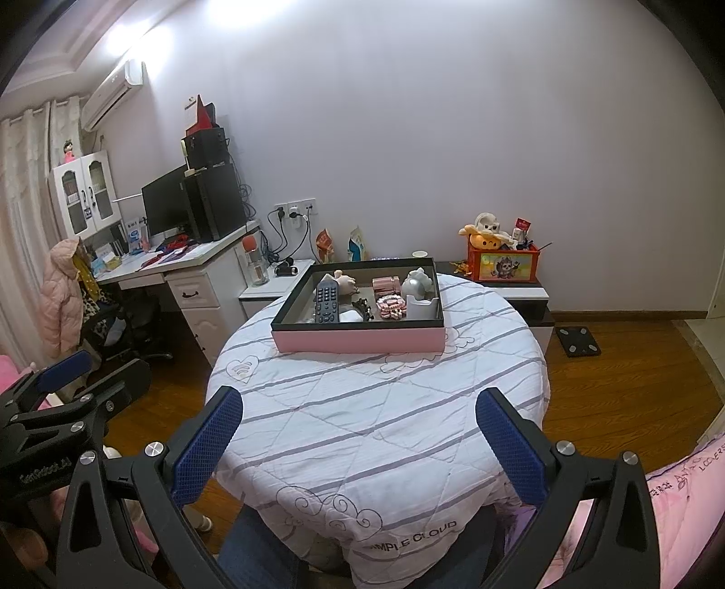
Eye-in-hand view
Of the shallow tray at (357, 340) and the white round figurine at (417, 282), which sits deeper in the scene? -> The white round figurine.
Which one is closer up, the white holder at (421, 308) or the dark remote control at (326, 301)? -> The white holder.
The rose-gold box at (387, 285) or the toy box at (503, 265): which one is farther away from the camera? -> The toy box.
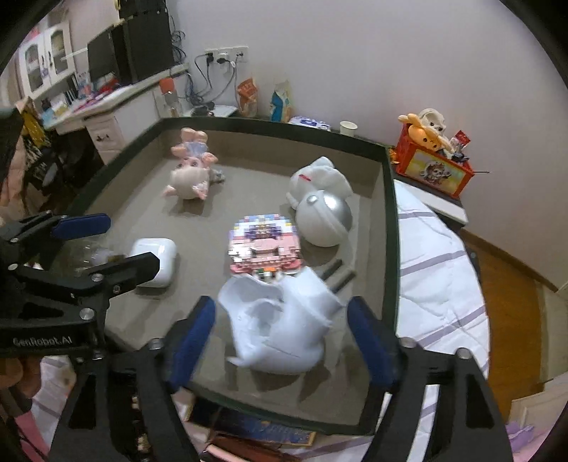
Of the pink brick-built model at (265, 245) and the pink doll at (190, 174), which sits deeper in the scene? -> The pink doll.
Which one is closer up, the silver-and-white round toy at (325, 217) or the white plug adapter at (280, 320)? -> The white plug adapter.
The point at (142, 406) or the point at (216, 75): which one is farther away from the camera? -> The point at (216, 75).
